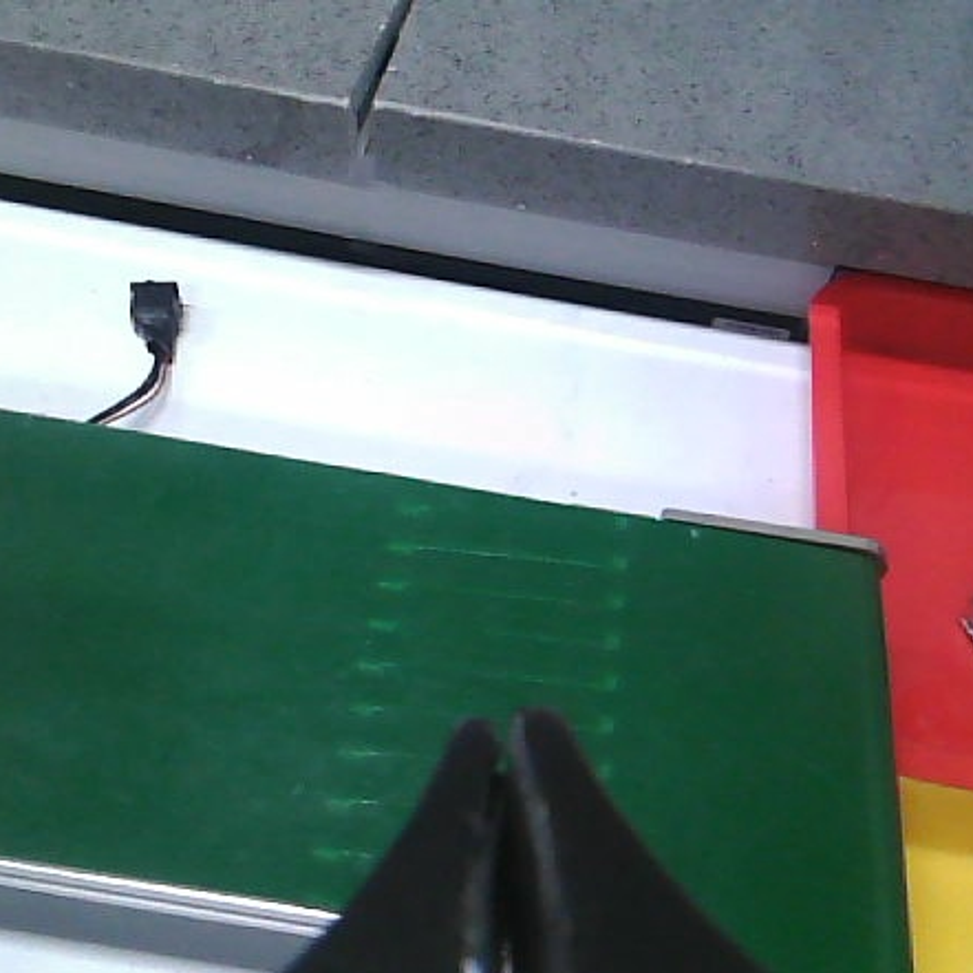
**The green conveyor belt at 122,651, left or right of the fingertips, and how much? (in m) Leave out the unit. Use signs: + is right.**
-0.119

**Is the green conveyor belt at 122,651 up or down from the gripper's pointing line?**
down

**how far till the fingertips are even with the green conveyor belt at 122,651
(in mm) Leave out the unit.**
196

